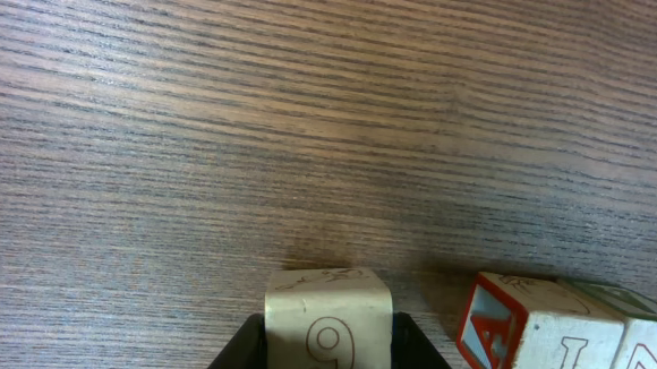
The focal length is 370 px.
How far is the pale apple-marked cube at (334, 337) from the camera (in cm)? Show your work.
Actual span ≈ 2.9 cm
Opposite edges: (266, 337), (391, 337)
Apparent span = 391 − 266 = 125 px
Distance = focal length × actual span ÷ apparent span = 370 × 2.9 ÷ 125 = 8.6 cm
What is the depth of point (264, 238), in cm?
11.8
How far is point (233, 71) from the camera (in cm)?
10.8
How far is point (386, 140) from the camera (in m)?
0.116
